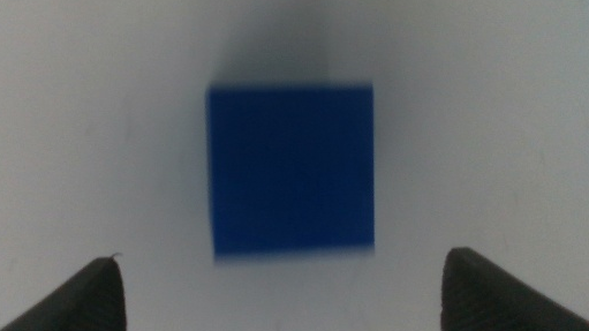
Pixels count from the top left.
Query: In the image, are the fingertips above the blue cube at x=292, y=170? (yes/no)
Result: No.
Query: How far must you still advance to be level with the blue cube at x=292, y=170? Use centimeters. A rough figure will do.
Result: Something like 5 centimeters.
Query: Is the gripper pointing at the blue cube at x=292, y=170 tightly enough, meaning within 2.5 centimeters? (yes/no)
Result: Yes
